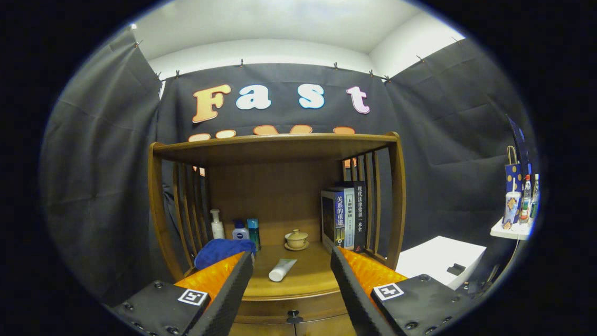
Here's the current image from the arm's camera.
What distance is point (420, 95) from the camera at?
About 1.256 m from the camera.
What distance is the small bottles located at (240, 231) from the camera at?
About 0.601 m from the camera.
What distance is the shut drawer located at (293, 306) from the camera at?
About 0.317 m from the camera.
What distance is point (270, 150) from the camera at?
About 0.445 m from the camera.
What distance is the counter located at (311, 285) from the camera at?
About 0.375 m from the camera.
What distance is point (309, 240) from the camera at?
About 0.695 m from the camera.
